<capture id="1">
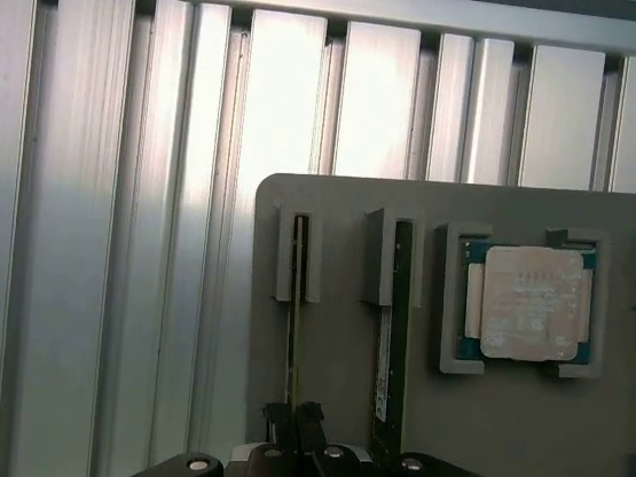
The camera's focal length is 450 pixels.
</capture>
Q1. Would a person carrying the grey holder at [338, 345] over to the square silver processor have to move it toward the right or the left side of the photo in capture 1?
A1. right

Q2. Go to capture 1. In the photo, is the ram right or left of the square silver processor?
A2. left

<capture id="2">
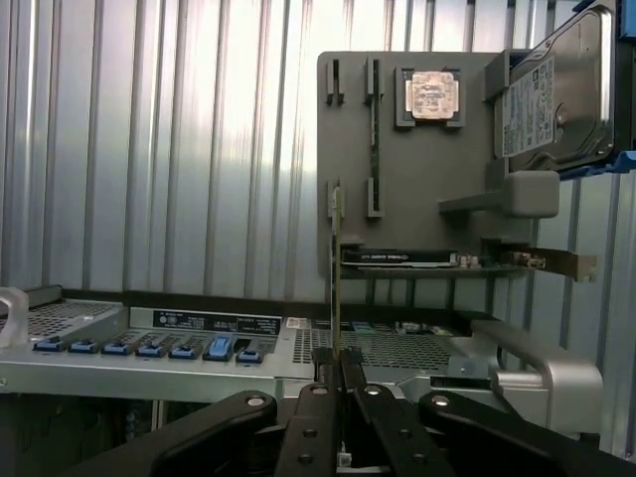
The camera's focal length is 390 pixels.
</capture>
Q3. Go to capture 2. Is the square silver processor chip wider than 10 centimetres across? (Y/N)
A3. N

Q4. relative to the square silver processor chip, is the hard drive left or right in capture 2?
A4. right

